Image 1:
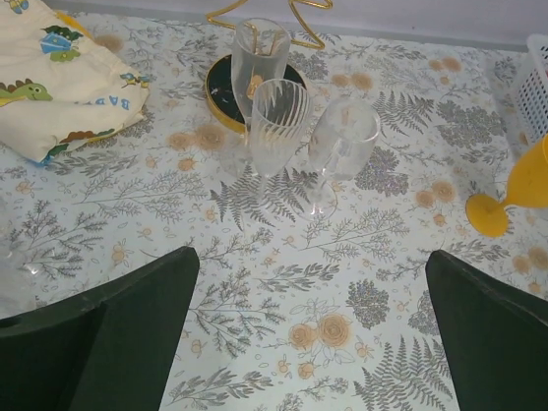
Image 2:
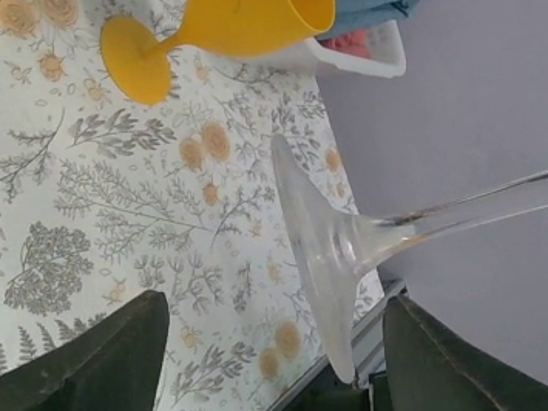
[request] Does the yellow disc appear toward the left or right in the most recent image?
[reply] left
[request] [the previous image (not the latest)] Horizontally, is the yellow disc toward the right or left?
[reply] right
